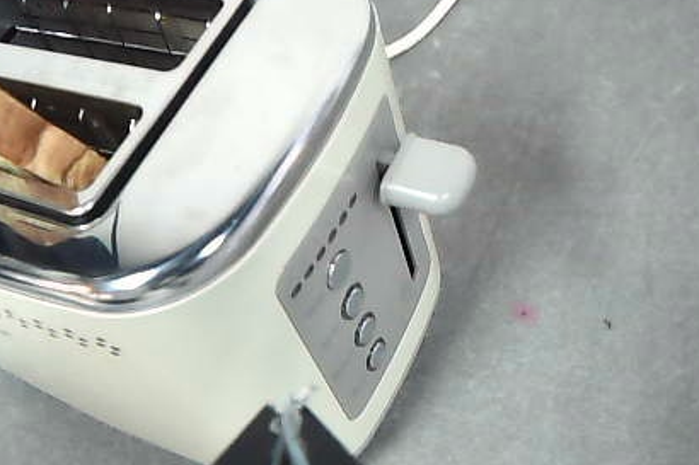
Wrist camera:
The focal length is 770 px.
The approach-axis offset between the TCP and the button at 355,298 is 13.6 centimeters.
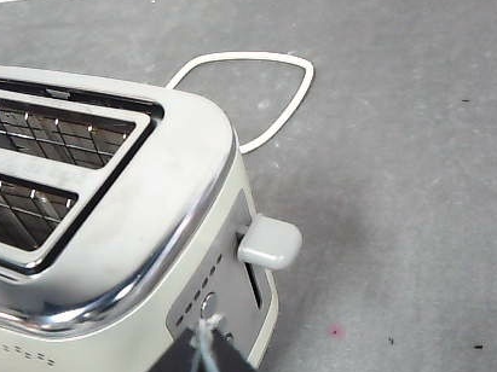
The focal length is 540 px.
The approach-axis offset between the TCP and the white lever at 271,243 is 13.4 centimeters.
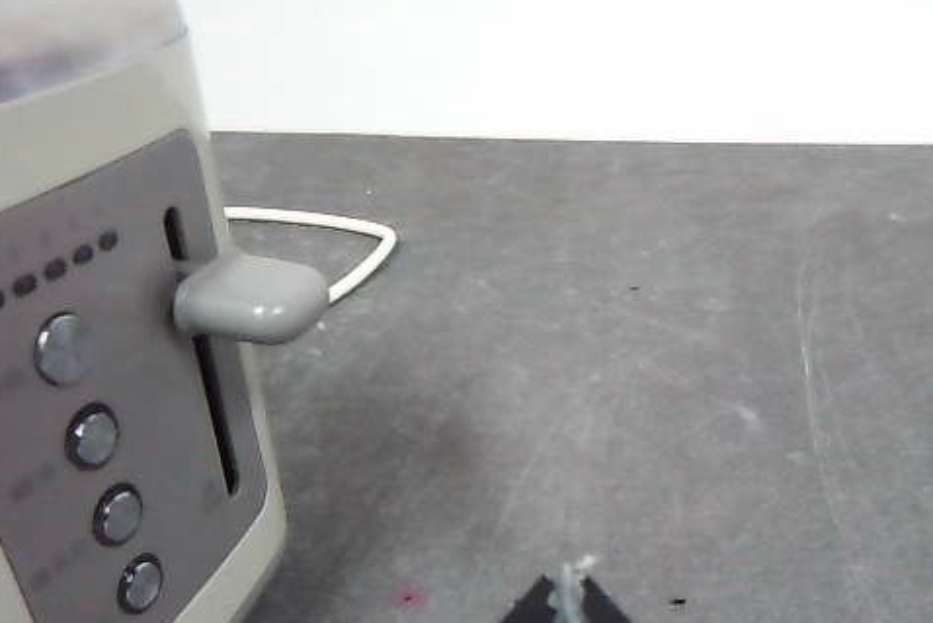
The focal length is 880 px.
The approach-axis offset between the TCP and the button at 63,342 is 4.9 centimeters.
